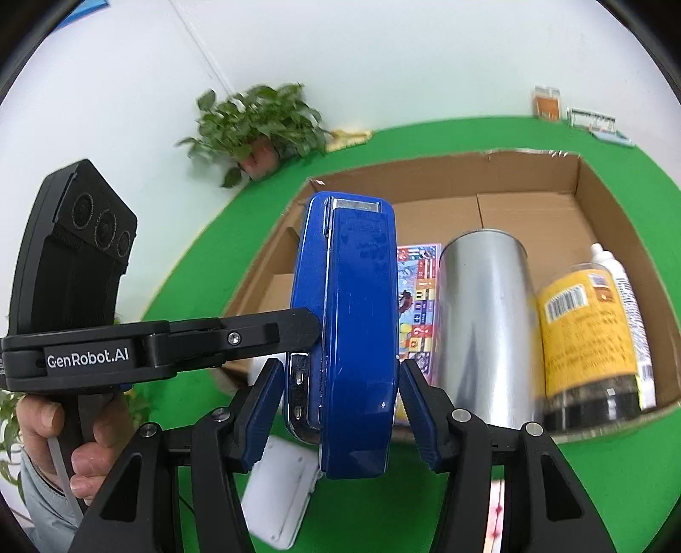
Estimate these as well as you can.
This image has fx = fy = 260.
Give me the depth of the point at (267, 87).
A) 284 mm
B) 1324 mm
C) 613 mm
C)
Tell me the distance from the viewpoint to the point at (446, 169).
A) 194 mm
B) 323 mm
B)
From this vantage point, how far off is the point at (293, 343)?
A) 67 mm
B) 112 mm
C) 317 mm
D) 189 mm
B)
From the viewpoint of this shot, is the point at (232, 334) under 120 mm away?
A) No
B) Yes
B)
Does the point at (170, 393) lie beyond 200 mm of the camera?
A) Yes
B) No
A)
Estimate the extra distance from the camera to the point at (527, 135) compared with the point at (370, 458).
A) 487 mm
B) 323 mm
B)
how far is the point at (232, 334) from the point at (267, 87) in real life
A) 153 mm
B) 868 mm
C) 487 mm
D) 273 mm
B)
